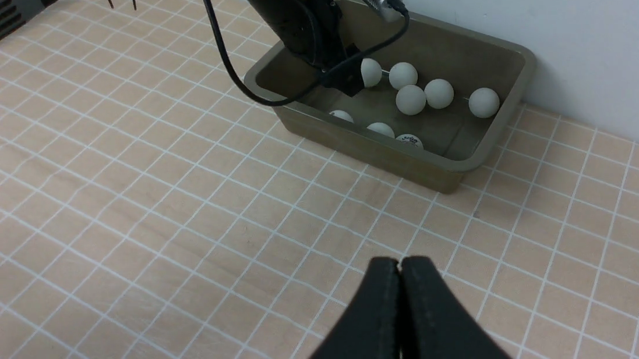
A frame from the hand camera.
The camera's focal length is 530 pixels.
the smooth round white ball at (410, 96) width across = 4 cm.
